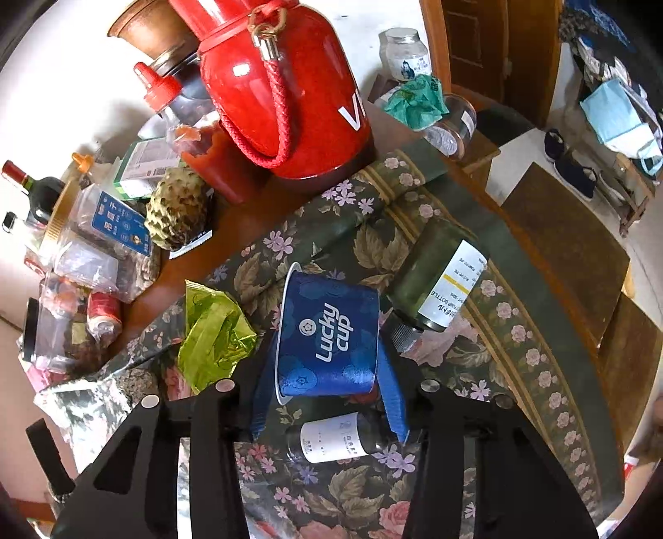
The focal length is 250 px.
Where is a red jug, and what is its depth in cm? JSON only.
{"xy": [274, 70], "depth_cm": 10.1}
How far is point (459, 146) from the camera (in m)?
0.41
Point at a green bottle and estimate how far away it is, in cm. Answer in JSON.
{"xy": [443, 266], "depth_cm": 10.9}
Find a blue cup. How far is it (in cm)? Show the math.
Location: (327, 333)
Edges: (323, 395), (331, 279)
Span in pixels = sqrt((331 - 323)^2 + (395 - 279)^2) = 116 px
Physical span ≈ 5.3 cm
Depth = focal length * physical span / span in pixels = 250 * 5.3 / 116 = 11.4 cm
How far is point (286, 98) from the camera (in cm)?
11.8
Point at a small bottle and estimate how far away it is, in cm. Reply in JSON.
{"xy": [360, 433], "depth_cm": 11.3}
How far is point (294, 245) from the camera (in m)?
0.19
